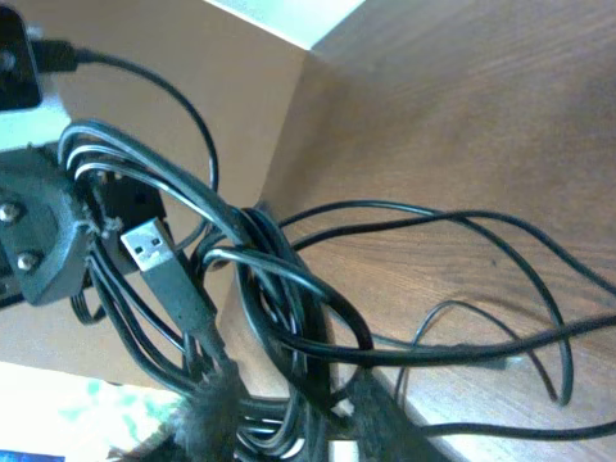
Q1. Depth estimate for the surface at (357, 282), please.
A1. I'd say 45.4 cm.

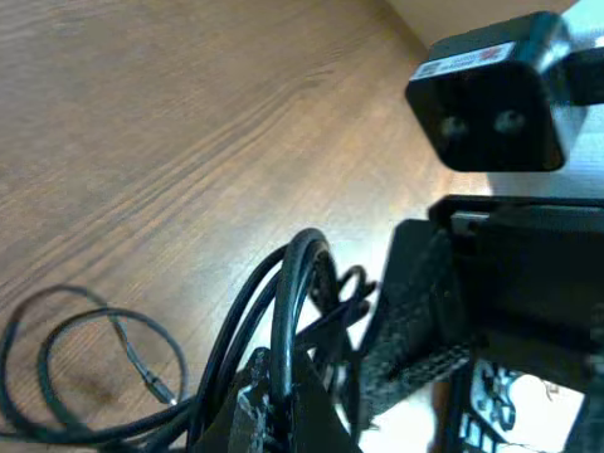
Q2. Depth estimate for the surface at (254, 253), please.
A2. I'd say 34.2 cm.

